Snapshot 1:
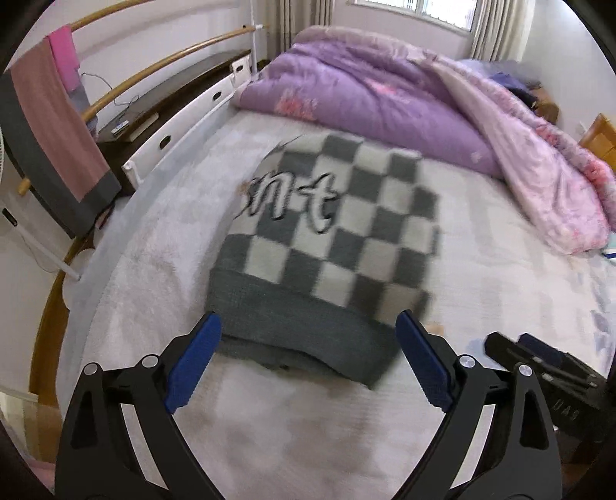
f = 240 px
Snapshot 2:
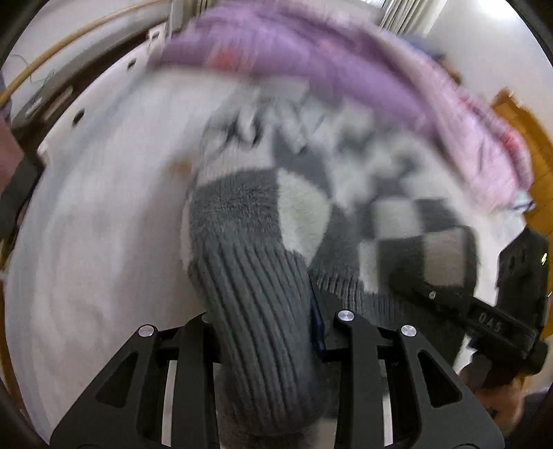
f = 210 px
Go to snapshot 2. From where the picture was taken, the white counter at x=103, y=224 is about 15.8 centimeters away.
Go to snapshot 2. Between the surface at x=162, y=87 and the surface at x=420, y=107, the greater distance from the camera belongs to the surface at x=420, y=107.
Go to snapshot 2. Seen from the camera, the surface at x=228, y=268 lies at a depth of 7.5 centimeters.
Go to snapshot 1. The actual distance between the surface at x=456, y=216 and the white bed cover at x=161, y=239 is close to 54.7 centimeters.
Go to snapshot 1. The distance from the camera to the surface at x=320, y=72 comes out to 54.6 centimeters.
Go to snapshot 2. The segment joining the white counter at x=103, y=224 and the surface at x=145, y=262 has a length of 6.5 centimeters.
